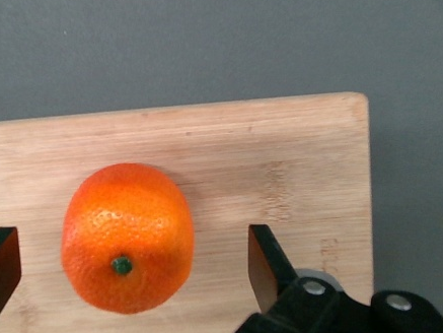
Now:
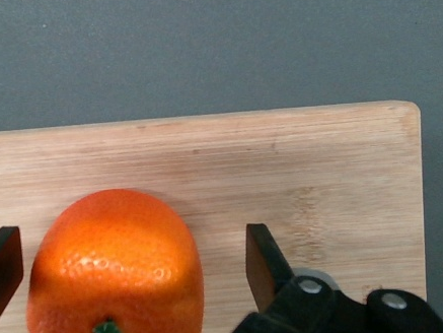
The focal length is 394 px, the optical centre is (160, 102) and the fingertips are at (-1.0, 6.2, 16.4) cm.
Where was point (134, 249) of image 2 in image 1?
[141, 204]
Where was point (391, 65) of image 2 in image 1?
[348, 63]
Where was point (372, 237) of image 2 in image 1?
[329, 200]
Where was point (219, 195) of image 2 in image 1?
[207, 168]
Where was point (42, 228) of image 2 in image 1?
[66, 195]
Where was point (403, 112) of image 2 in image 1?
[354, 101]
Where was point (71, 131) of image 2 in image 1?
[88, 118]
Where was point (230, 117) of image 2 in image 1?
[216, 106]
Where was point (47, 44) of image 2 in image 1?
[67, 47]
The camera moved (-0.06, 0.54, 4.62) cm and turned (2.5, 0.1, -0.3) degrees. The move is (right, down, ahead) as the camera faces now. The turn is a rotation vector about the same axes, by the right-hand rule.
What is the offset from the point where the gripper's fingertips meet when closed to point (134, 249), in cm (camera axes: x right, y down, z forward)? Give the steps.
In image 1: (141, 204)
Lens distortion: small, but the shift is too small to rely on once the turn is undone
Depth: about 13.7 cm
Right of the camera = (x - centre x) * depth / focal length = (134 - 160) * 13.7 / 394 = -0.9 cm
Down from the camera = (y - centre y) * depth / focal length = (249 - 102) * 13.7 / 394 = 5.1 cm
From the fingertips = (right, down, depth) - fingertips = (-0.9, 5.1, 13.7) - (-1.0, 6.2, 16.4) = (0.1, -1.1, -2.7) cm
If I closed now, would that point be between the fingertips? maybe
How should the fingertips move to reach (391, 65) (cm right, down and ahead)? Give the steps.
In image 1: (348, 63)
Lens distortion: small
With the camera's turn undone = (348, 63) rotated by (-2.5, -0.1, 0.3) degrees = (347, 81)
Shift in x = 347 - 391 = -44 px
Pixels from centre = 347 - 160 = 187 px
Depth = (focal length * move right - pixels from centre * move ahead) / shift = (394 * (-0.06) - 187 * 4.62) / (-44) = (-23.64 - 863.94) / (-44) = -887.58 / (-44) = 20.2 cm
Right of the camera: about 12.0 cm
Down from the camera: about -1.9 cm
From the fingertips = (right, down, depth) - fingertips = (12.0, -1.9, 20.2) - (-1.0, 6.2, 16.4) = (13.0, -8.1, 3.8) cm
If I closed now, would that point be between the fingertips? no
